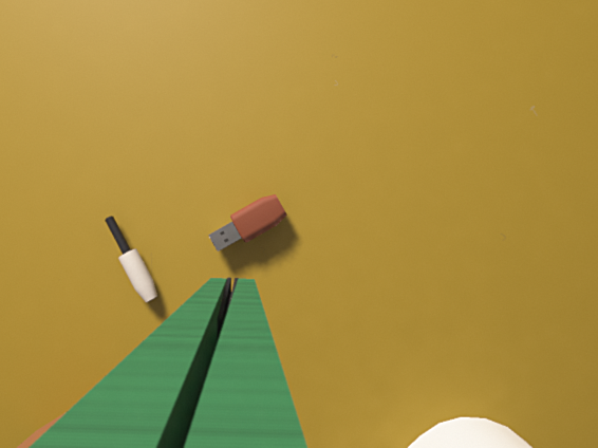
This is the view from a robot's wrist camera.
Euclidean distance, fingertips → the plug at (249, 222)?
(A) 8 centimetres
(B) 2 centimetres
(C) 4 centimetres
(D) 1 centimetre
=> A
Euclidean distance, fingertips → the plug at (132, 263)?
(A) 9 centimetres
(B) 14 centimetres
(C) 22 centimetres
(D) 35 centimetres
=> A
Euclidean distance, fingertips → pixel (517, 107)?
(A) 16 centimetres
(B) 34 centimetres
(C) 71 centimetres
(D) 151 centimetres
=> A
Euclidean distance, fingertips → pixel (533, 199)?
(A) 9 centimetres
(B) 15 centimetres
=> B
